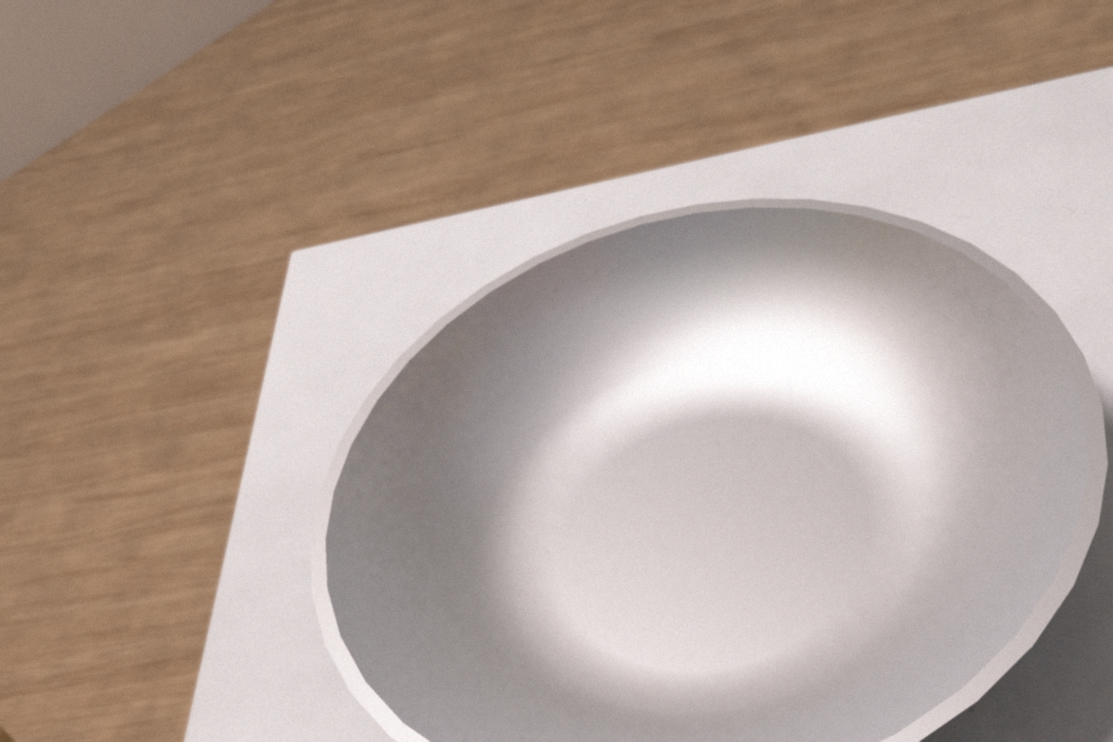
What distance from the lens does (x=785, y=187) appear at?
356mm

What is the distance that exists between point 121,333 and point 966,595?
1.88 meters

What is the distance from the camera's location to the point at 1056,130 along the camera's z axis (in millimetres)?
343

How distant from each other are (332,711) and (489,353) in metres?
0.08

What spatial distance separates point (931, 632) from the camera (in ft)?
0.80

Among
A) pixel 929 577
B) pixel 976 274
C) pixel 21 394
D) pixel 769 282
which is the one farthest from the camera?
pixel 21 394

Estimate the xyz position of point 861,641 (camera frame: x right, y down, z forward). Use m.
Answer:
(0.054, 0.048, 0.254)

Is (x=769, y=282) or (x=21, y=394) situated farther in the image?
(x=21, y=394)

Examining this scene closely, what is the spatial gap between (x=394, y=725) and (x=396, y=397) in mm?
82

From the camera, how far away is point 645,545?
28.2 centimetres

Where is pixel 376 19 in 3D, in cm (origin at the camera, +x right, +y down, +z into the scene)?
(-30.5, -59.7, 245.0)

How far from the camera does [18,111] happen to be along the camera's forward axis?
2386mm

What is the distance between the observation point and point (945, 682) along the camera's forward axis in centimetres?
22.6

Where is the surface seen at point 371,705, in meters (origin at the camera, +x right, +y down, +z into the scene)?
(-0.031, 0.056, 0.243)

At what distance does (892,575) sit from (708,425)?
55mm

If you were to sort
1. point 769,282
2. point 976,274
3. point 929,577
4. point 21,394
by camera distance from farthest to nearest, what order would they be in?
point 21,394 → point 769,282 → point 976,274 → point 929,577

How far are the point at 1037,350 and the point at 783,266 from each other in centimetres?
6.3

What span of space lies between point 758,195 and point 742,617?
5.08 inches

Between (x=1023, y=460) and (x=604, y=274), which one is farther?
(x=604, y=274)

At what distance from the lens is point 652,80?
6.829ft

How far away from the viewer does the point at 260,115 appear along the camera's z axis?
232.7 centimetres

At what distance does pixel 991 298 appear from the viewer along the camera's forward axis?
0.901ft
